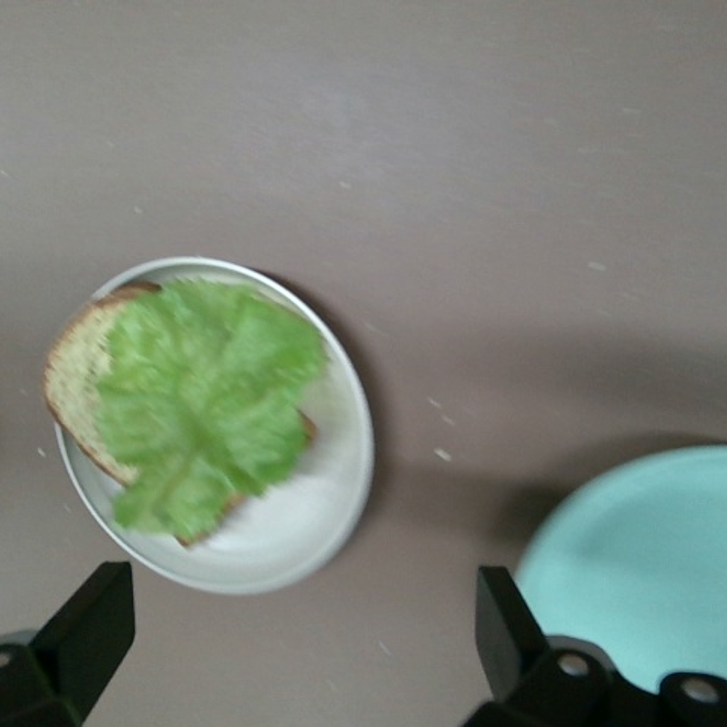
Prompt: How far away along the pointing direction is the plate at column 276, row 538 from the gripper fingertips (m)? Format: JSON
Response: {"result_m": 0.186}

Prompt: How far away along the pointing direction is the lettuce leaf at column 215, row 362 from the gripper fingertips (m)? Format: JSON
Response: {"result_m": 0.153}

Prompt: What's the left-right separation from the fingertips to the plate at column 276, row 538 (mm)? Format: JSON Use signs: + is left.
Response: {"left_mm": 32}

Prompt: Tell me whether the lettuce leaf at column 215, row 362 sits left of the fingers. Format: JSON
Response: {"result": true}

